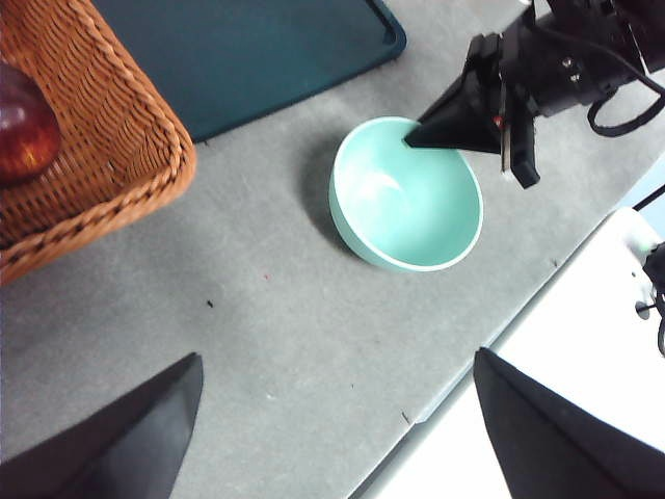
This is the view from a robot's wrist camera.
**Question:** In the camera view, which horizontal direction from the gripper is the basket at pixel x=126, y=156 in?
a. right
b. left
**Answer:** b

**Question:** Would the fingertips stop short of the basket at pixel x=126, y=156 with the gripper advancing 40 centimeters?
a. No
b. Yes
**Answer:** a

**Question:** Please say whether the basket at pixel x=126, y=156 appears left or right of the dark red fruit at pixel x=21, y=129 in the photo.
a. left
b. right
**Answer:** b

